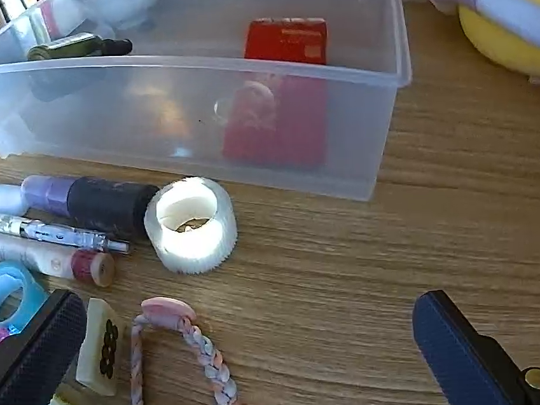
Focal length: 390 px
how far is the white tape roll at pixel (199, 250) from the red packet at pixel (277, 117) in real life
Estimated: 6.3 centimeters.
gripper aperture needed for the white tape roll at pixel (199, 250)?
It measures about 3.7 centimeters.
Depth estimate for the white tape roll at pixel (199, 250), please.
15.7 centimeters from the camera.
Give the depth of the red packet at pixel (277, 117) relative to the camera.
The depth is 16.0 centimeters.
